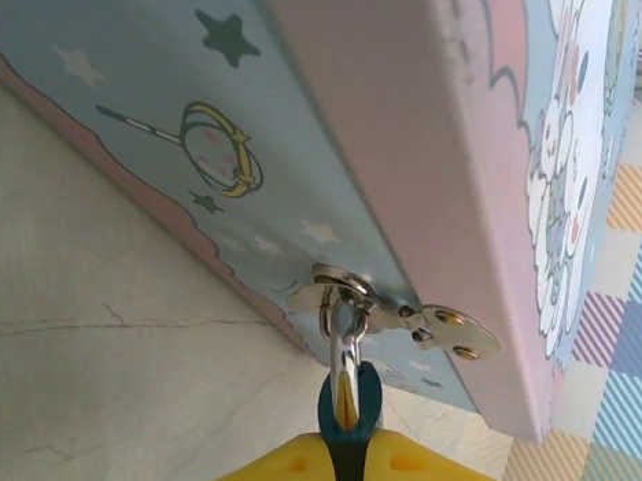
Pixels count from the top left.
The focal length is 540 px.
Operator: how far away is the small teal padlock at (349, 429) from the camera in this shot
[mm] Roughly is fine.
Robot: 85 millimeters
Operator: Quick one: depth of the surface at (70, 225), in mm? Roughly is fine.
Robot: 103 millimeters
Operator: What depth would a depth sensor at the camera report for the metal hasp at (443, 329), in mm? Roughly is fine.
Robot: 88 millimeters
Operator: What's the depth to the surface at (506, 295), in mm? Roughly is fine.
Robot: 71 millimeters
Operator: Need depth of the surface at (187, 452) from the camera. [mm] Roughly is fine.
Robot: 141 millimeters
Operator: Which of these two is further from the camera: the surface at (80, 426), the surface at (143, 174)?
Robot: the surface at (80, 426)
